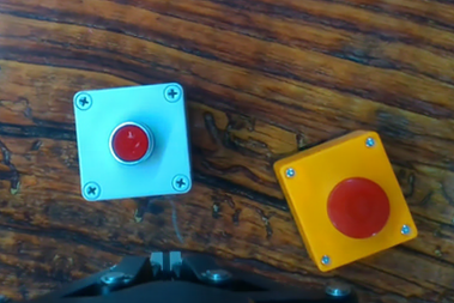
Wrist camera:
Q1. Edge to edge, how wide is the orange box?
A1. 0.073 m

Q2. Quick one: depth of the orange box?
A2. 0.352 m

